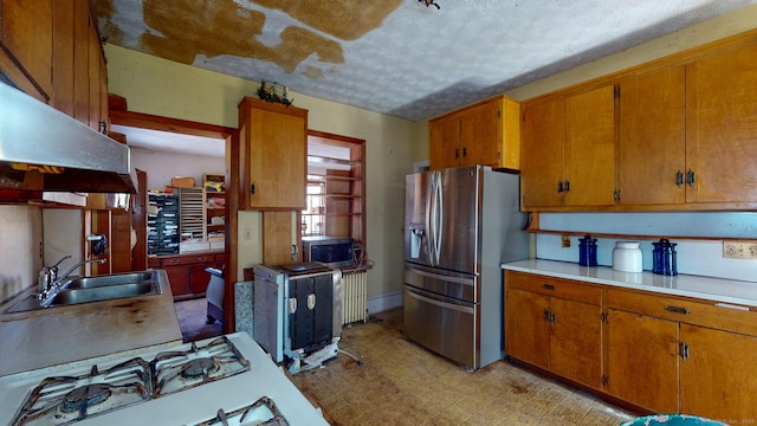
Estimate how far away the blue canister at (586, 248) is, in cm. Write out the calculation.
Edges: (587, 235), (588, 266)
True span ≈ 26.5 cm
Span in the image = √((588 − 587)² + (266 − 235)²) = 31 px
Focal length ≈ 310 px
Depth = focal length × true span / span in the image = 310 × 26.5 / 31 = 265.0 cm
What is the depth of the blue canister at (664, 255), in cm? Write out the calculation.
Edges: (664, 238), (664, 275)
True span ≈ 26.1 cm
Span in the image = 275 − 238 = 37 px
Depth = focal length × true span / span in the image = 310 × 26.1 / 37 = 218.7 cm
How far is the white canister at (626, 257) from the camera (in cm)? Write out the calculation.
Edges: (627, 240), (627, 272)
True span ≈ 23.6 cm
Span in the image = 272 − 240 = 32 px
Depth = focal length × true span / span in the image = 310 × 23.6 / 32 = 228.6 cm
